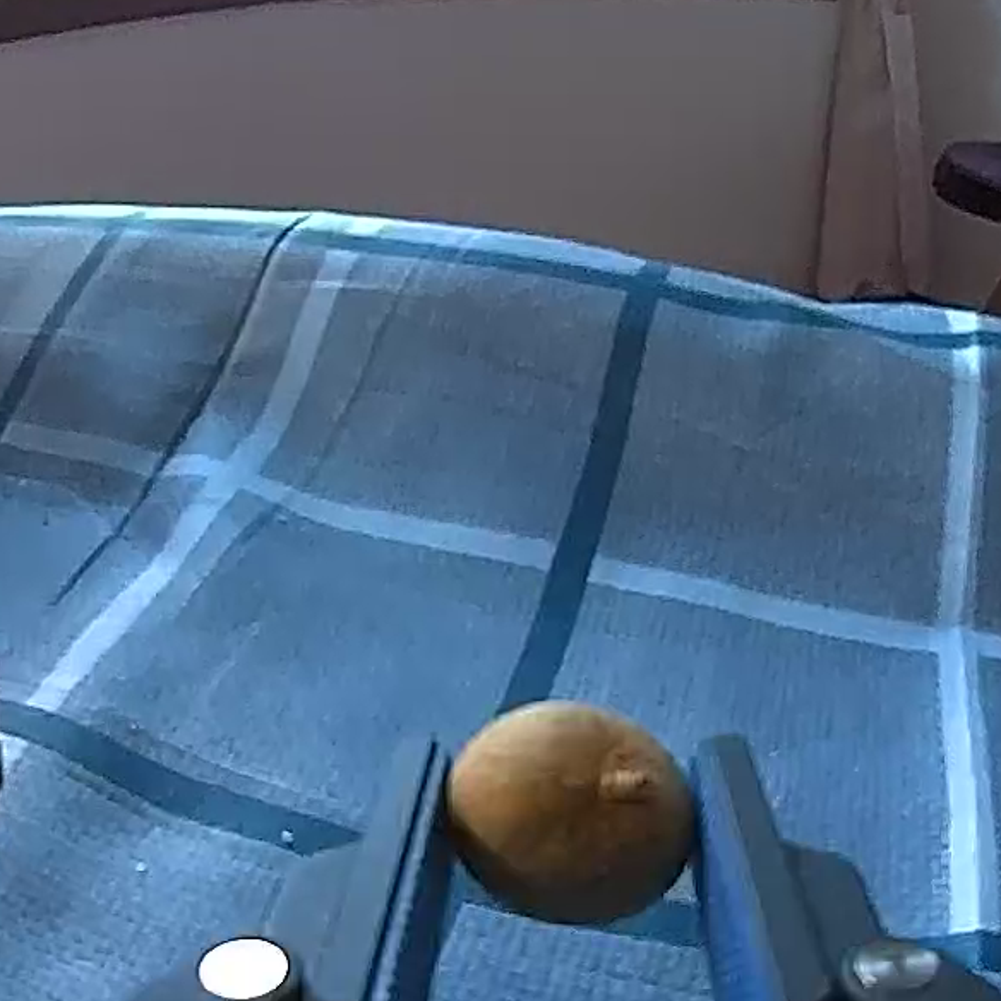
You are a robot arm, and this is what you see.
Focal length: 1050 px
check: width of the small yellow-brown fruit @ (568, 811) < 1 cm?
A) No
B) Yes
A)
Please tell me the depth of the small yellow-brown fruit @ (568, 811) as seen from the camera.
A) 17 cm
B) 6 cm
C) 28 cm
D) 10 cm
D)
